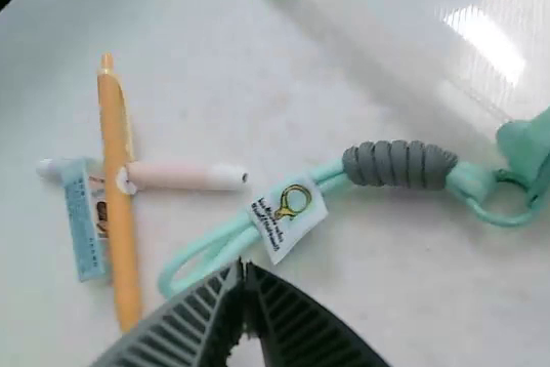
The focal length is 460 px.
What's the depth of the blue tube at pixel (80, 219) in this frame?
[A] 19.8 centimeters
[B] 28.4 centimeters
[A] 19.8 centimeters
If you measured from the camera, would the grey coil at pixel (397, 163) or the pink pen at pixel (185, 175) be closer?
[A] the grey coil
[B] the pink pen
[A] the grey coil
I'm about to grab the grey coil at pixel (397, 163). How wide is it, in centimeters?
1.5 centimeters
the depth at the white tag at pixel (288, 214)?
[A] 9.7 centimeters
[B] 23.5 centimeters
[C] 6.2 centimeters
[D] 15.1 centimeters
[D] 15.1 centimeters
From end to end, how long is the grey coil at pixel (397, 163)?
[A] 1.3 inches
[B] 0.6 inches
[A] 1.3 inches
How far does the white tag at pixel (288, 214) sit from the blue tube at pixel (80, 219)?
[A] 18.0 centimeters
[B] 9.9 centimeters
[B] 9.9 centimeters
